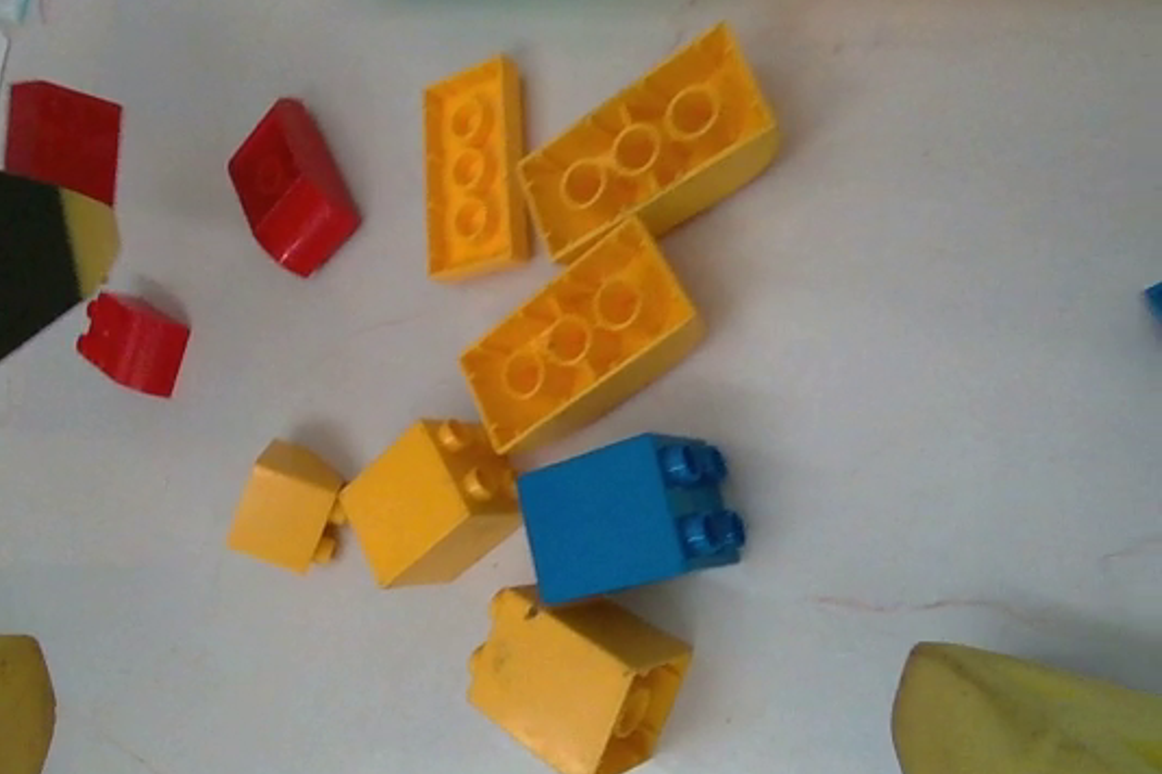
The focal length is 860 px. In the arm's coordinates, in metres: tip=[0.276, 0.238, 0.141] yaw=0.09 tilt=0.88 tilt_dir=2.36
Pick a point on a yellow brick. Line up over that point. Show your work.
Yellow brick: pixel (579, 681)
Where the gripper would land: (817, 598)
Error right in the picture ≈ -0.044 m
Error up in the picture ≈ -0.018 m
Picture right, in the arm's axes = (cos(yaw), sin(yaw)) = (cos(0.09), sin(0.09)) = (0.996, 0.090)
Picture up, in the arm's axes = (-sin(yaw), cos(yaw)) = (-0.090, 0.996)
Move = error right * picture right + error up * picture up = -0.044 * (0.996, 0.090) + (-0.018) * (-0.090, 0.996) = (-0.042, -0.022) m
New position = tip + move = (0.276, 0.238) + (-0.042, -0.022) = (0.234, 0.216) m
Distance to move = sqrt((-0.042)^2 + (-0.022)^2) = 0.047 m
Lined up before moving (within 0.02 m)? 0.047 >= 0.02, so no
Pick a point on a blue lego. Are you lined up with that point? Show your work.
Blue lego: pixel (623, 516)
Where the gripper would land: (817, 598)
Error right in the picture ≈ -0.032 m
Error up in the picture ≈ 0.019 m
Picture right, in the arm's axes = (cos(yaw), sin(yaw)) = (cos(0.09), sin(0.09)) = (0.996, 0.090)
Picture up, in the arm's axes = (-sin(yaw), cos(yaw)) = (-0.090, 0.996)
Move = error right * picture right + error up * picture up = -0.032 * (0.996, 0.090) + 0.019 * (-0.090, 0.996) = (-0.034, 0.016) m
New position = tip + move = (0.276, 0.238) + (-0.034, 0.016) = (0.242, 0.254) m
Distance to move = sqrt((-0.034)^2 + 0.016^2) = 0.038 m
Lined up (within 0.02 m)? 0.038 >= 0.02, so no
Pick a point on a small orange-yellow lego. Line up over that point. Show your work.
Small orange-yellow lego: pixel (288, 516)
Where the gripper would land: (817, 598)
Error right in the picture ≈ -0.159 m
Error up in the picture ≈ 0.018 m
Picture right, in the arm's axes = (cos(yaw), sin(yaw)) = (cos(0.09), sin(0.09)) = (0.996, 0.090)
Picture up, in the arm's axes = (-sin(yaw), cos(yaw)) = (-0.090, 0.996)
Move = error right * picture right + error up * picture up = -0.159 * (0.996, 0.090) + 0.018 * (-0.090, 0.996) = (-0.160, 0.004) m
New position = tip + move = (0.276, 0.238) + (-0.160, 0.004) = (0.116, 0.242) m
Distance to move = sqrt((-0.160)^2 + 0.004^2) = 0.160 m
Lined up before moving (within 0.02 m)? 0.160 >= 0.02, so no
